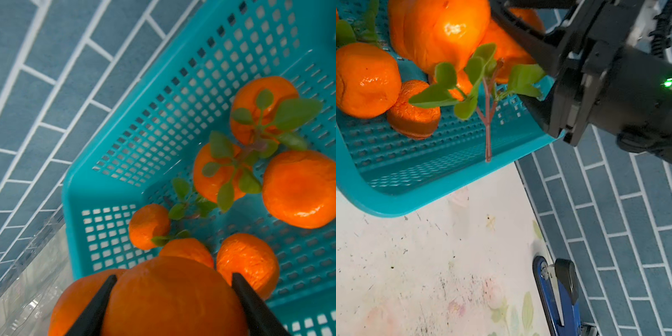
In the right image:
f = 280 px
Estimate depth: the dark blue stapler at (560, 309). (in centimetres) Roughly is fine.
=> 47 cm
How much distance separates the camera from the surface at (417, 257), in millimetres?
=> 299 mm
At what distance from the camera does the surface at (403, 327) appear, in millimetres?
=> 267 mm
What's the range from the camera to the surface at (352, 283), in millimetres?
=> 240 mm
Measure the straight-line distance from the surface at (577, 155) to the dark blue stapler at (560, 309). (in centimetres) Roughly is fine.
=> 25 cm
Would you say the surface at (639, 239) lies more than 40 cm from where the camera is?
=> yes
